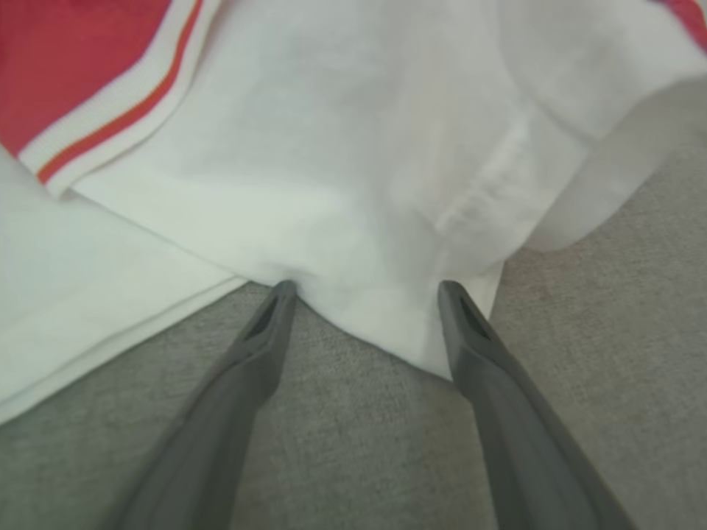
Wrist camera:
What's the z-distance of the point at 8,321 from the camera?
8.1 centimetres
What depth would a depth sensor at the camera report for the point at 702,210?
15.3 centimetres
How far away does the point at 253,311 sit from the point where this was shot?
9.6 centimetres
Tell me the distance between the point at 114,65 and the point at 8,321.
6.9 centimetres
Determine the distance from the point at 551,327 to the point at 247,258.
9.2 centimetres
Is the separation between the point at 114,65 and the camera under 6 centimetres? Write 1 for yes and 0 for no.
0
